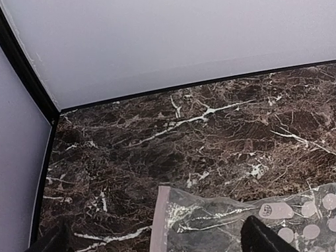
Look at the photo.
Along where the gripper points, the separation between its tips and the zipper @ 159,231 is 122 millimetres.
